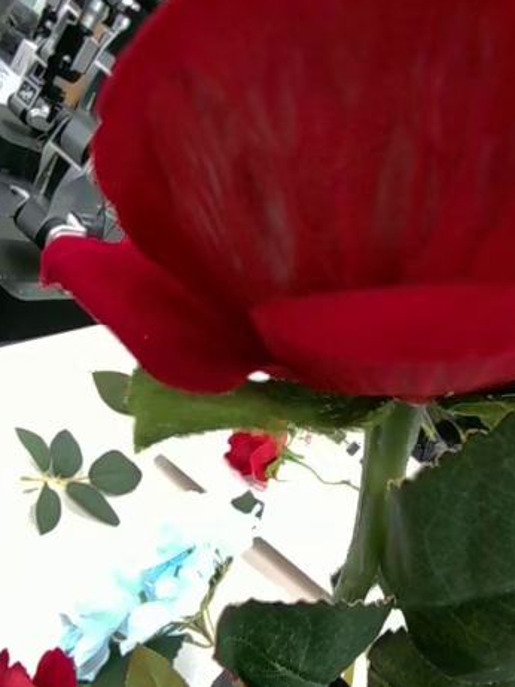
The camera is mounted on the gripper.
[request] how far away is the spot at pixel (143, 528) from the camera in this shot
(in metres)
[reply] 0.522 m
[request] Estimate the real-world distance between the spot at pixel (66, 57) and the spot at pixel (30, 555). (in metres)
[reply] 2.119 m
[request] Which sits closer to the camera, the spot at pixel (66, 57) or the spot at pixel (14, 525), in this frame?
[reply] The spot at pixel (14, 525)
[request] What's the z-distance of the spot at pixel (246, 590) from the camera (metres)?
[reply] 0.536 m
[request] Estimate the camera's range to the spot at pixel (17, 659). (in metres)
[reply] 0.350 m
[request] Guess how far the spot at pixel (85, 538) is from the lens. (in metres)
[reply] 0.470 m
